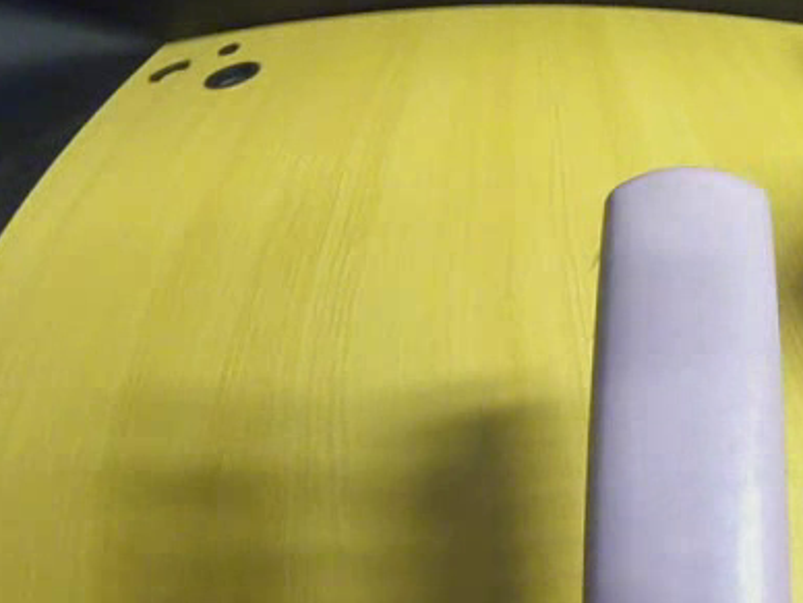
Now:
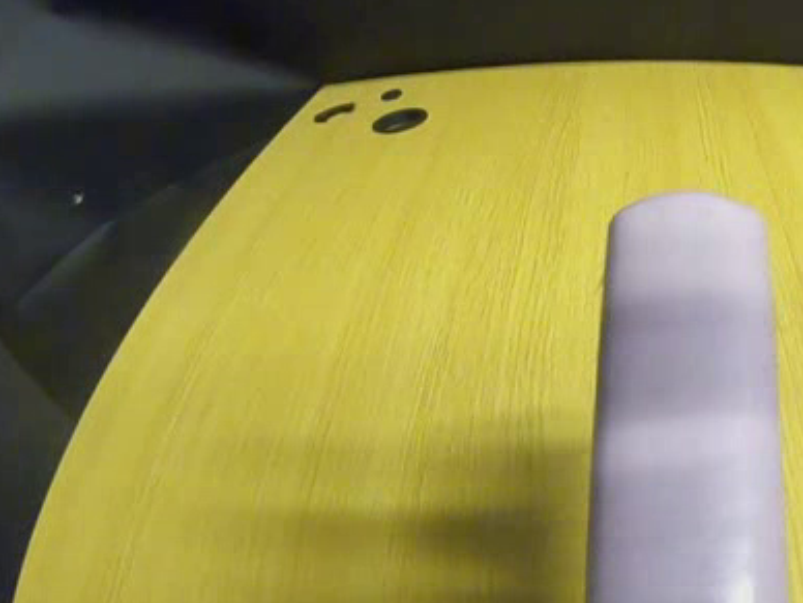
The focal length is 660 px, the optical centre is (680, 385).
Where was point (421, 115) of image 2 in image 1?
[254, 68]
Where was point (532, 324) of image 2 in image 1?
[347, 285]
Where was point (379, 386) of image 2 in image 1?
[192, 361]
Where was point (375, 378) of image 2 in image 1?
[188, 353]
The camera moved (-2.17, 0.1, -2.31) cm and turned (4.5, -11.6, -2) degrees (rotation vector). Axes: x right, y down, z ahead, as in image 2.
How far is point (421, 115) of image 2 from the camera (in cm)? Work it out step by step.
Same point in image 1: (254, 68)
Lens distortion: too large to triangulate
Depth by eye ≈ 55.8 cm
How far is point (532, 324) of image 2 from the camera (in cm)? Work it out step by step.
Same point in image 1: (347, 285)
Lens distortion: too large to triangulate
Depth by eye ≈ 36.7 cm
